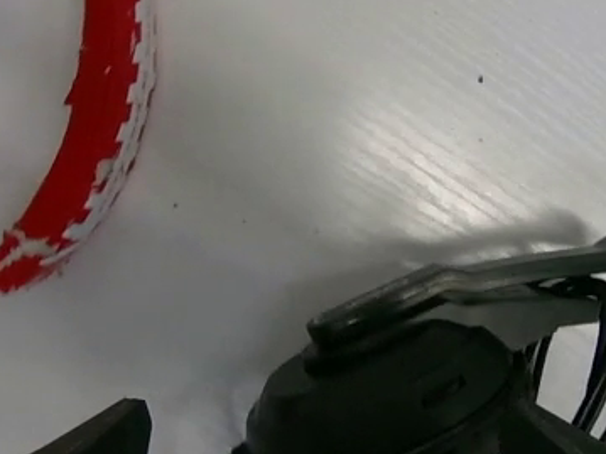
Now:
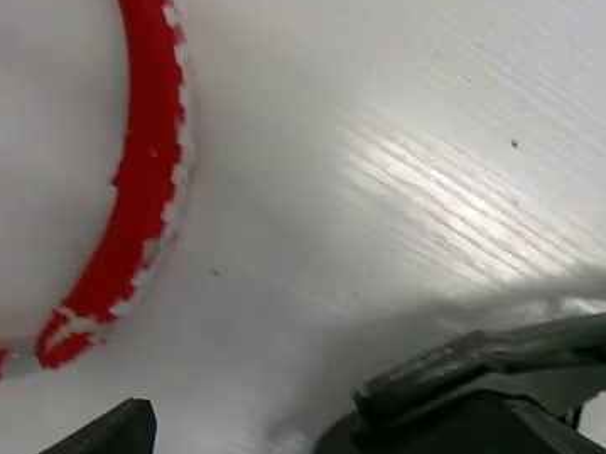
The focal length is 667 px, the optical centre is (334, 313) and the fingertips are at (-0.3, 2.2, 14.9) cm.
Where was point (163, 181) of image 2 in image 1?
[119, 101]
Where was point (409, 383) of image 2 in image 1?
[364, 313]
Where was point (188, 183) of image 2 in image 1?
[144, 106]
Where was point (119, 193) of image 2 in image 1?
[72, 111]
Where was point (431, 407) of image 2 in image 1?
[385, 336]
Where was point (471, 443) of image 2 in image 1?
[422, 368]
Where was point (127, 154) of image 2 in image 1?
[82, 71]
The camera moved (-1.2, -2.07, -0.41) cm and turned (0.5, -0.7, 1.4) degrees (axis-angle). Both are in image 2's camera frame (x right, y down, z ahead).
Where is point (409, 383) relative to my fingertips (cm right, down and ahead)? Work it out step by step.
In image 1: (364, 313)
Lens distortion: small
Without the rotation = (364, 313) rotated by (-0.5, 0.7, -1.4) degrees = (372, 318)
Shift in y = 318 - 383 = -65 px
Pixels from centre = 318 - 313 = 5 px
Depth = (focal length × move down - pixels from centre × move ahead) / shift = (667 × (-2.07) - 5 × (-0.41)) / (-65) = (-1380.69 - (-2.05)) / (-65) = -1378.64 / (-65) = 21.2 cm
Right of the camera = (x - centre x) × depth / focal length = (409 - 334) × 21.2 / 667 = 2.4 cm
Down from the camera = (y - centre y) × depth / focal length = (383 - 313) × 21.2 / 667 = 2.2 cm
Offset = (right, down, depth) - fingertips = (2.4, 2.2, 21.2) - (-0.3, 2.2, 14.9) = (2.7, 0.0, 6.3) cm
Is that point where the fingertips would close? no
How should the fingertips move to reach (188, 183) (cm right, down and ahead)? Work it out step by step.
In image 1: (144, 106)
Lens distortion: small
Without the rotation = (144, 106) rotated by (-0.5, 0.7, -1.4) degrees = (148, 118)
Shift in y = 118 - 183 = -65 px
Pixels from centre = 118 - 313 = -195 px
Depth = (focal length × move down - pixels from centre × move ahead) / shift = (667 × (-2.07) - (-195) × (-0.41)) / (-65) = (-1380.69 - 79.95) / (-65) = -1460.64 / (-65) = 22.5 cm
Right of the camera = (x - centre x) × depth / focal length = (188 - 334) × 22.5 / 667 = -4.9 cm
Down from the camera = (y - centre y) × depth / focal length = (183 - 313) × 22.5 / 667 = -4.4 cm
Offset = (right, down, depth) - fingertips = (-4.9, -4.4, 22.5) - (-0.3, 2.2, 14.9) = (-4.6, -6.6, 7.6) cm
Is that point where the fingertips would close? no
